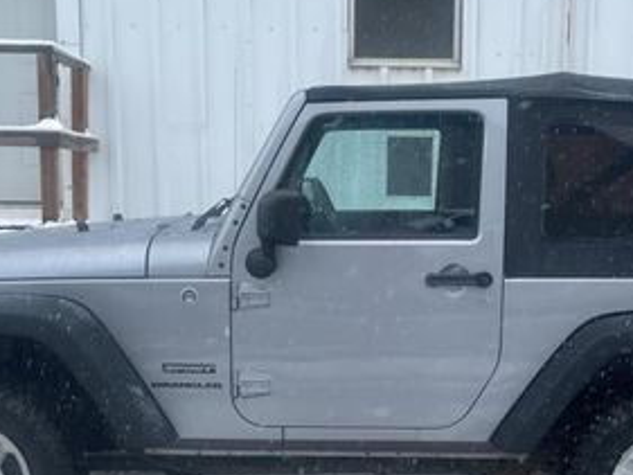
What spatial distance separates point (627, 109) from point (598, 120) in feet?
0.39

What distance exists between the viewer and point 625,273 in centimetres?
401

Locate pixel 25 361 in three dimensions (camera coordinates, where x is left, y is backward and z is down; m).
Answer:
(1.14, -4.27, 0.49)

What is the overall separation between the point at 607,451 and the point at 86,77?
18.0 feet

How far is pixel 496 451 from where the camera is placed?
13.4 ft

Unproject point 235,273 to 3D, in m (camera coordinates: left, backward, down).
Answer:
(0.31, -4.11, 0.14)

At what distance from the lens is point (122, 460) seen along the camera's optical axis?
423 cm

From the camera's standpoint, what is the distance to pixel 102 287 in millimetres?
4156

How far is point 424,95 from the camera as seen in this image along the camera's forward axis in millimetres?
4151

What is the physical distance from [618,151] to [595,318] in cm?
64

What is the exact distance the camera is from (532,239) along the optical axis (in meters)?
4.03

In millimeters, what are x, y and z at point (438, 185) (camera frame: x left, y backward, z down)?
(-467, -4136, -196)

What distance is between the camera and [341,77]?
837 cm

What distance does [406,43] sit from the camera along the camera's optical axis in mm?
8522

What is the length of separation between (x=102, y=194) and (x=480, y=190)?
4916 millimetres

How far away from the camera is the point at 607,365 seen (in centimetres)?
396

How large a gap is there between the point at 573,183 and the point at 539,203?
0.15 meters
